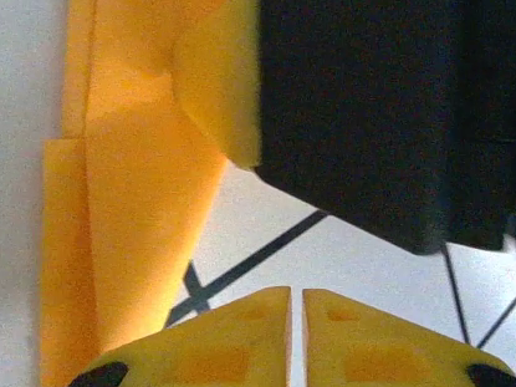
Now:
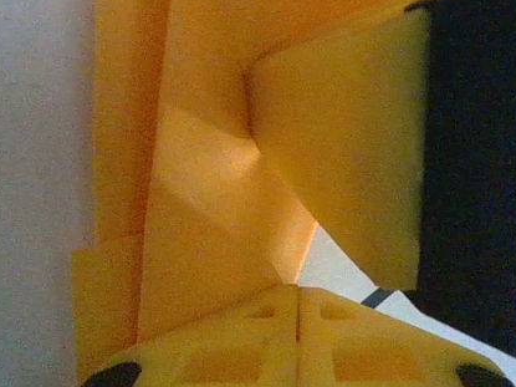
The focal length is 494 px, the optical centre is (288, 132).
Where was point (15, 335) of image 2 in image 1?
out of view
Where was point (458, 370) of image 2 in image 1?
on the gripper
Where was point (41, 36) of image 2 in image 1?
out of view
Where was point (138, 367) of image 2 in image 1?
on the gripper
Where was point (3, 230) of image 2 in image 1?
out of view
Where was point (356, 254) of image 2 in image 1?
on the gripper
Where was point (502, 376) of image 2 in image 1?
on the gripper
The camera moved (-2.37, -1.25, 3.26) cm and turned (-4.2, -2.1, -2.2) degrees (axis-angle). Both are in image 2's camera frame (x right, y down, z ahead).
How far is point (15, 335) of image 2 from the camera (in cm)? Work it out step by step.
In image 1: out of view, so can't triangulate
Depth by eye ~ 6.7 cm
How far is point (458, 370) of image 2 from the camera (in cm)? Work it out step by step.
In image 1: it moves with the camera, so can't triangulate
Depth by eye ~ 6.2 cm
